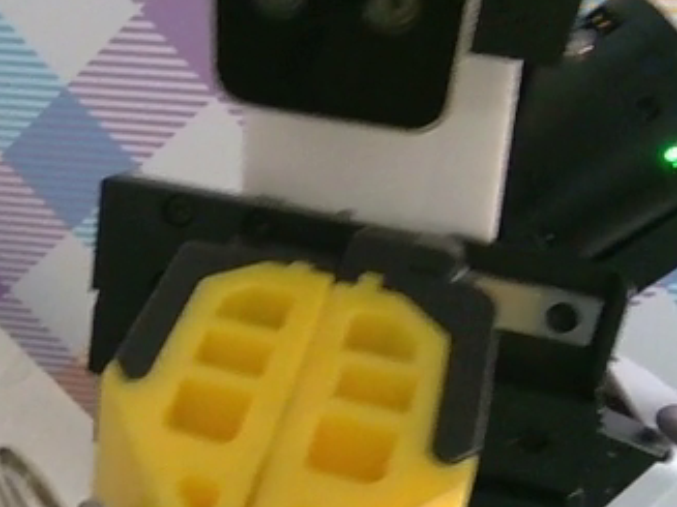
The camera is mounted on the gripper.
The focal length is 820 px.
1. camera to the point at (630, 176) distance pls
Reply in plain English.
I'd say 21.6 cm.
2. Estimate the distance from the camera to the point at (63, 474). Reply in plain English.
Roughly 59.9 cm.
3. Give me the range from the camera to the point at (580, 241). Reply in plain English.
Looks like 22.2 cm.
4. Say whether the point at (398, 214) sits closer to the lens than the point at (437, 421) does.
No
5. Report the point-to-point distance between the point at (580, 241) and the point at (63, 474). Reply in plain English.
Just about 49.9 cm.
6. depth of the point at (187, 371)
Reply in plain English.
Approximately 10.8 cm.
7. Straight-line distance, the point at (437, 421) to the point at (357, 460)? Reply in plain English.
Best guess: 1.2 cm.
